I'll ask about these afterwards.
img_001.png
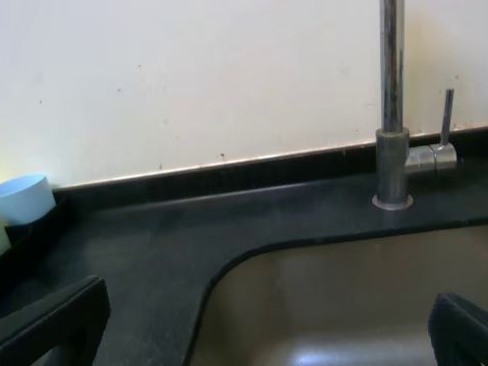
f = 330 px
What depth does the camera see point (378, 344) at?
About 36.3cm from the camera.
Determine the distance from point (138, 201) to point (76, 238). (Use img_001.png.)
Best guess: 10.2cm.
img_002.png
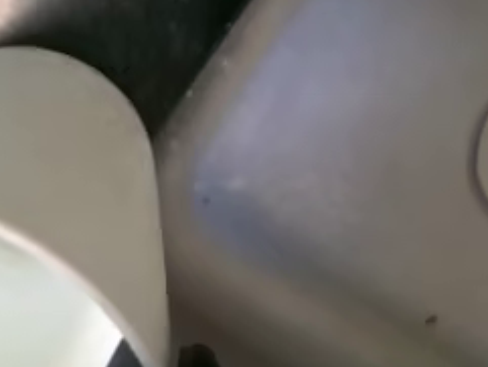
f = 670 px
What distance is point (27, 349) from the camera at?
I'd say 13.8cm.
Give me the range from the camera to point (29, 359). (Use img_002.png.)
Approximately 13.6cm.
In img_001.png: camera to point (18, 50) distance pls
I'd estimate 48.0cm.
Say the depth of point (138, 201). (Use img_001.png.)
Point (138, 201) sits about 55.2cm away.
